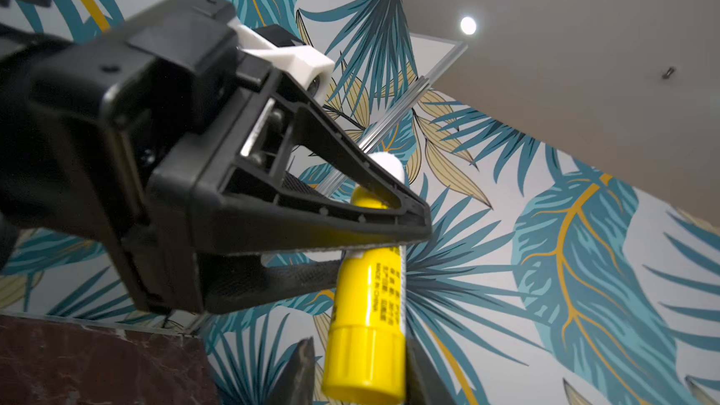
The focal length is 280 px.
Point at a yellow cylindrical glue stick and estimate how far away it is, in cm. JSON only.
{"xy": [364, 356], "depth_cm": 7.6}
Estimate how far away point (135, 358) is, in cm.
56.8
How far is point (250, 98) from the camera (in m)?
0.087
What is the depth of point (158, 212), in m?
0.064
